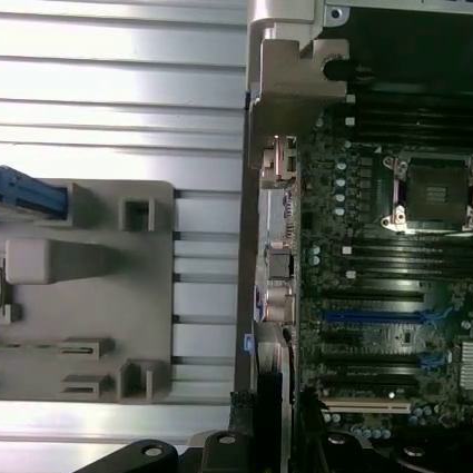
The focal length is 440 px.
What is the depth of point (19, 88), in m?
0.412
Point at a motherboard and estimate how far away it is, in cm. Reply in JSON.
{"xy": [435, 208], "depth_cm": 40.4}
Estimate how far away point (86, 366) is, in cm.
41.1
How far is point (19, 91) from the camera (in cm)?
41.2
